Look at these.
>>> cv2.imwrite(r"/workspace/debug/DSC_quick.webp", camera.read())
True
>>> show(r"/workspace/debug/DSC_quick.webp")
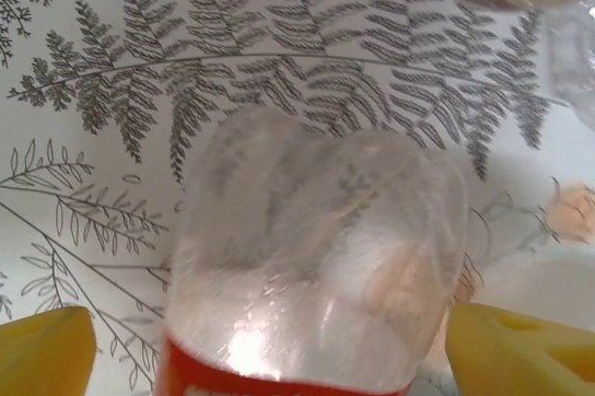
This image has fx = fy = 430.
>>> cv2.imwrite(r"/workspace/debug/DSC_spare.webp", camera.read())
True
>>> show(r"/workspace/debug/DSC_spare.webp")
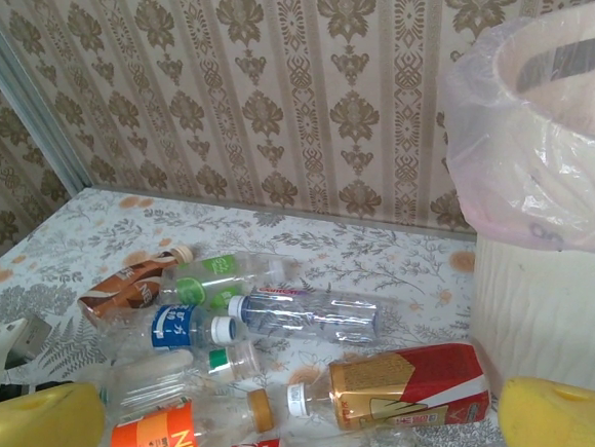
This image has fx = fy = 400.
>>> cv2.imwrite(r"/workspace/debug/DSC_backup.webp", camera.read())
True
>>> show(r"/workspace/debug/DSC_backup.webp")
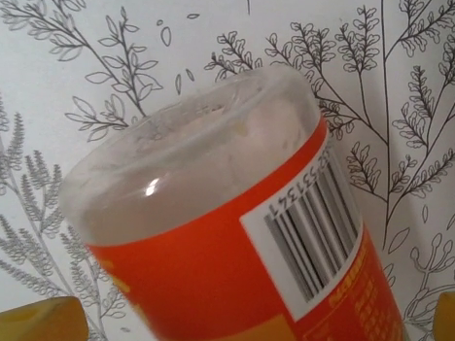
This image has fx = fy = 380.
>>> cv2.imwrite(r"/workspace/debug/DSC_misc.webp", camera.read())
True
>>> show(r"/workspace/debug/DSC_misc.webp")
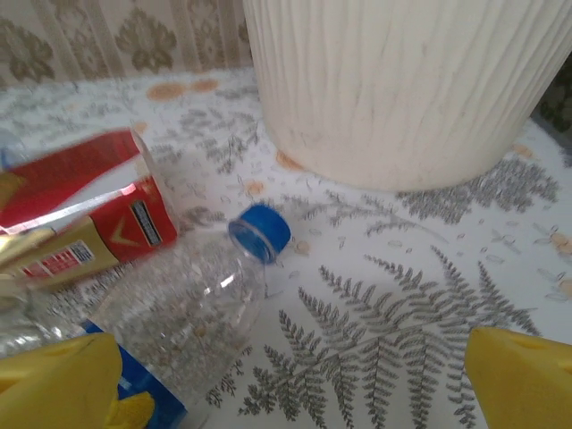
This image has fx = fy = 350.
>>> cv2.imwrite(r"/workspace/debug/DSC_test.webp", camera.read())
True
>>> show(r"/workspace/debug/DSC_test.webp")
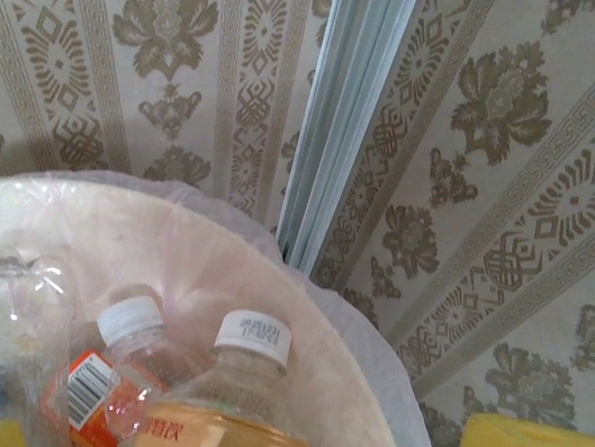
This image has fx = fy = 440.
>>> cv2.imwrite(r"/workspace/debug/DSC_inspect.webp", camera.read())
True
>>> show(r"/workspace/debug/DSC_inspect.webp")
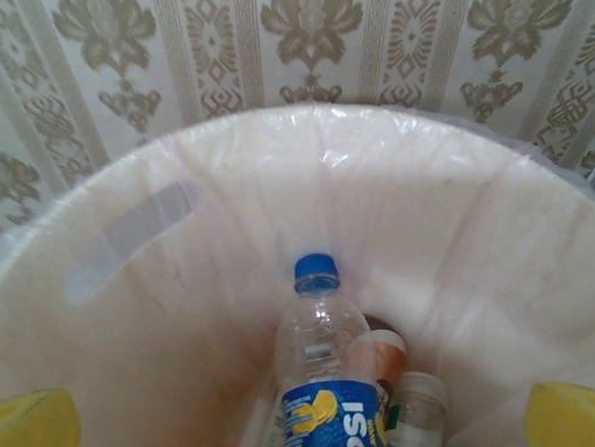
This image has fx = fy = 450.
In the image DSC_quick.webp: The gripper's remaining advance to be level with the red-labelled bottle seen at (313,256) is 2.8cm.
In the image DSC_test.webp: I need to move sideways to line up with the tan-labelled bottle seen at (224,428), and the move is 0.5cm to the left.
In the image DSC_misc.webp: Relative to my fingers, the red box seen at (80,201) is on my left.
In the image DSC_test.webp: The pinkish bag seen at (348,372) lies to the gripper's right.
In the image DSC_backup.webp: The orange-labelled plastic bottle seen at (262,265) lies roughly 3.5cm from the fingertips.
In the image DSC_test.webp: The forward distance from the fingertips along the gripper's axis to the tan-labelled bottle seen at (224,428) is 3.1cm.
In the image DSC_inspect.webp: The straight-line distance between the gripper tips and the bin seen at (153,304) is 19.4cm.
